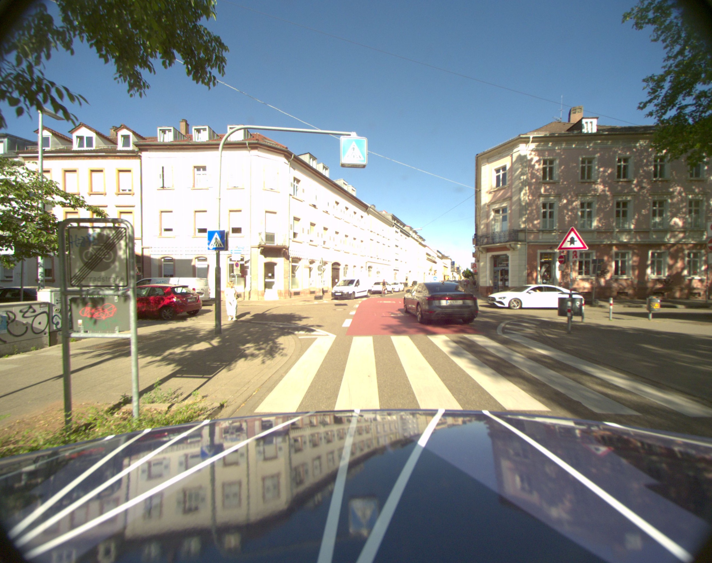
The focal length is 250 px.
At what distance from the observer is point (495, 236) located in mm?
20528

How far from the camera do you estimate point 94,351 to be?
230 inches

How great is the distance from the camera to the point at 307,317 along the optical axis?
11.6 meters

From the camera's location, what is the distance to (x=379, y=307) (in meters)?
15.9

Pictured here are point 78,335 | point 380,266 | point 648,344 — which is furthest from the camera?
point 380,266

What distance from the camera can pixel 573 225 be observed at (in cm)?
1858

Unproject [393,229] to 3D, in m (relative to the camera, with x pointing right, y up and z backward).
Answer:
(6.79, 10.20, -46.95)

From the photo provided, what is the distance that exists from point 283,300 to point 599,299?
24080mm

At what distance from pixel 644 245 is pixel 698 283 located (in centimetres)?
478

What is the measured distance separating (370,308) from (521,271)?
12205mm

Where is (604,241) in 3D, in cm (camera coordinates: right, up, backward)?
(1830, 318, -1850)

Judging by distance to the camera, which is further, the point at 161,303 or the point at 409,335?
the point at 161,303

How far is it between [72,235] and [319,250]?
765 inches

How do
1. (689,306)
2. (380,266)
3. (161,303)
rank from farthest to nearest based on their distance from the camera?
(380,266) > (689,306) > (161,303)

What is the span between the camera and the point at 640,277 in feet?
60.6

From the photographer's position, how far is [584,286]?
18619 millimetres

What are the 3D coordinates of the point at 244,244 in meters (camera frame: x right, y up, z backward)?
(-8.83, 3.13, -19.51)

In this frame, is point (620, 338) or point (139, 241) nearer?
point (620, 338)

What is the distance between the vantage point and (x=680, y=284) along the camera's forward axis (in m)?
18.4

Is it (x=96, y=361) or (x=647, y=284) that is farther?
(x=647, y=284)

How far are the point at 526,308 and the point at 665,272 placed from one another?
14523 mm

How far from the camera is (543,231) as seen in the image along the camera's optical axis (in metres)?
18.7

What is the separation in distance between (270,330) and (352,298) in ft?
38.7
